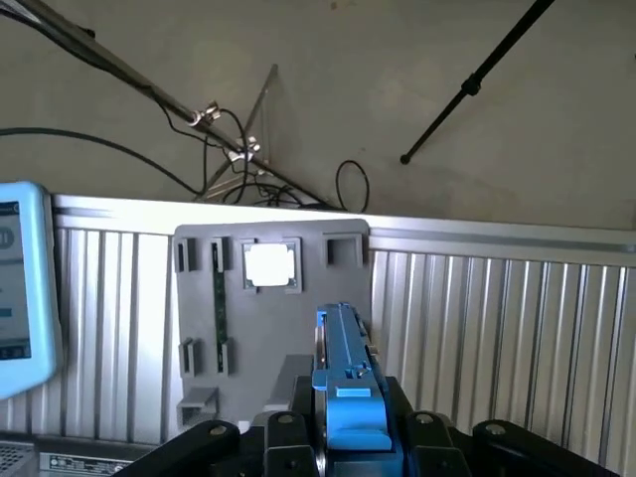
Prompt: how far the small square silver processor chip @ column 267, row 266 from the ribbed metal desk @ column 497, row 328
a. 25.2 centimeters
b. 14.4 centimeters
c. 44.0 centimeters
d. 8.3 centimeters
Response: a

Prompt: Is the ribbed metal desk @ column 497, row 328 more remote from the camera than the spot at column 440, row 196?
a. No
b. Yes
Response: a

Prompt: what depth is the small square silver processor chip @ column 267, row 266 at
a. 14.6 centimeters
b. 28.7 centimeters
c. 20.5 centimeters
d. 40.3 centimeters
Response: d

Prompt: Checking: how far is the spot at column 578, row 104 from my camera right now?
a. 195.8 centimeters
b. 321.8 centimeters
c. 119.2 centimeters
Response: c

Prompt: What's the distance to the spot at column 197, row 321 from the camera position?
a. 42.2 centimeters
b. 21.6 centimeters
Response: a

